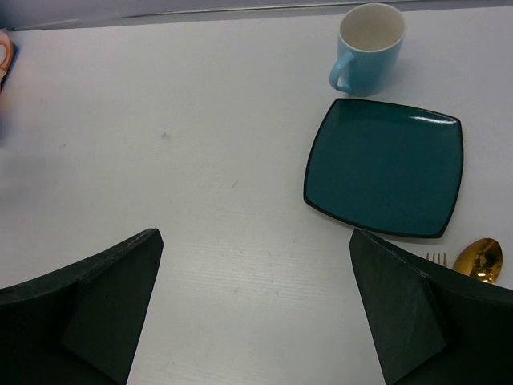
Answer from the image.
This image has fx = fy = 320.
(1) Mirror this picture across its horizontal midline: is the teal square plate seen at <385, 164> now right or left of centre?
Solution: Right
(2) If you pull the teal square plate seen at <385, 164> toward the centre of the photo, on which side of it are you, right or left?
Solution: Left
